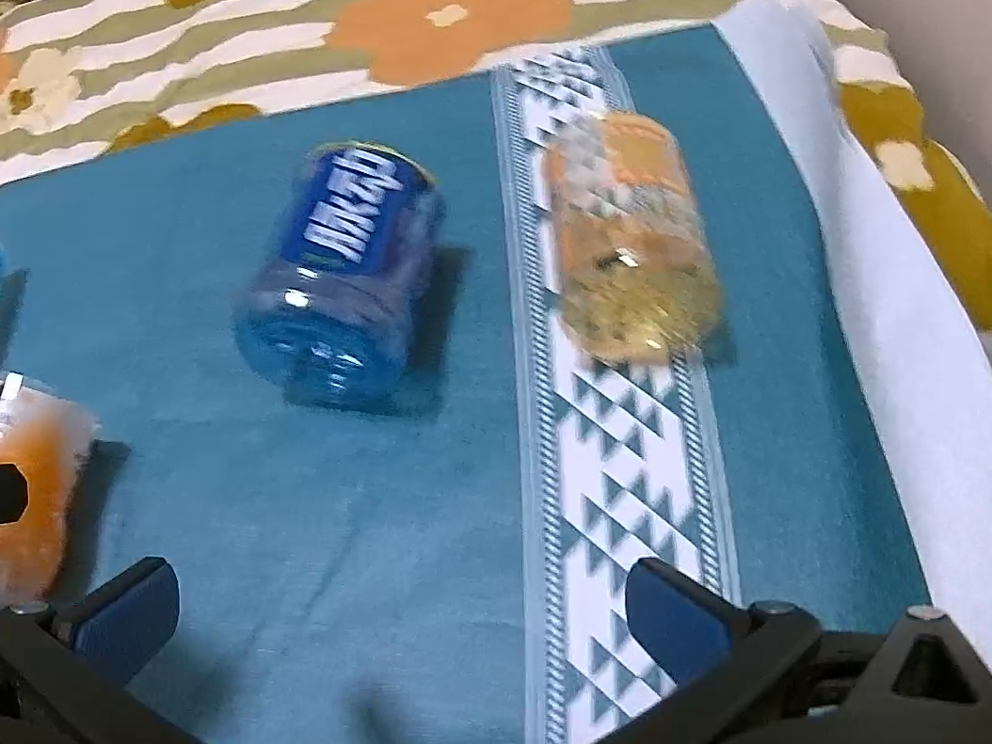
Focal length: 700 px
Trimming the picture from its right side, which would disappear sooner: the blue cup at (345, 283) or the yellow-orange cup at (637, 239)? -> The yellow-orange cup.
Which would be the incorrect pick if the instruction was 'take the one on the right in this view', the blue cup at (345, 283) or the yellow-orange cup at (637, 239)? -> The blue cup.
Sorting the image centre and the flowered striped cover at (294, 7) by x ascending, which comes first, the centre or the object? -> The object.
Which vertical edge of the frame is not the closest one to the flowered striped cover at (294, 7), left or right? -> Right.
